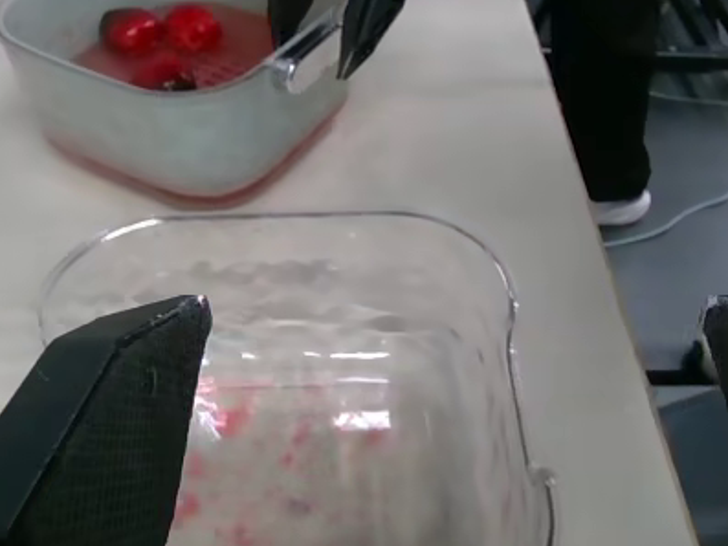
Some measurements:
Operator: How far into the scene is the surface at (543, 239), counting from the camera? (Unit: millimeters) Roughly is fine. Tell me briefly.
Robot: It's 344 mm away.
Operator: Give the depth of the surface at (10, 422) relative to the camera. (Unit: millimeters) Roughly is fine. Tell me briefly.
Robot: Depth: 65 mm.
Operator: Camera-wise, the surface at (114, 37) or the surface at (11, 440), which is closer? Tell me briefly.
Robot: The surface at (11, 440).
Operator: what is distance between the surface at (543, 239) and the surface at (57, 374)
(Unit: millimeters) Roughly is fine. Tell me briefly.
Robot: Roughly 298 mm.
Operator: What's the length of the vector from the surface at (11, 440) to the surface at (587, 352)? (Unit: millimeters) Roughly is fine. Tell me briefly.
Robot: About 269 mm.
Operator: Of the two, the surface at (587, 352) and the surface at (57, 374), which one is farther back? Tell me briefly.
Robot: The surface at (587, 352) is the farther one.
Operator: How far off is the surface at (508, 541) from whoever took this picture? (Unit: millimeters) Roughly is fine. Tell me briefly.
Robot: 248 mm.
